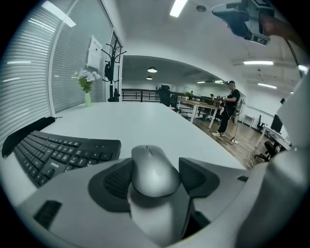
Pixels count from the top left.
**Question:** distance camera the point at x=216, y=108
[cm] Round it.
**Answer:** 180 centimetres

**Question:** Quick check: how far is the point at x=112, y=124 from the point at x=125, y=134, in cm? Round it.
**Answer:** 11 centimetres

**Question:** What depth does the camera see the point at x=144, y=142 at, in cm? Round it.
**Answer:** 21 centimetres

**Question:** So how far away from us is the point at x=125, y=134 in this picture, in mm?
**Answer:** 236 millimetres

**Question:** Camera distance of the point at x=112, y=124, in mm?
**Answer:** 292 millimetres

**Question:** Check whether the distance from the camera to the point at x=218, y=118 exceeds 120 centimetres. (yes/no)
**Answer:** yes

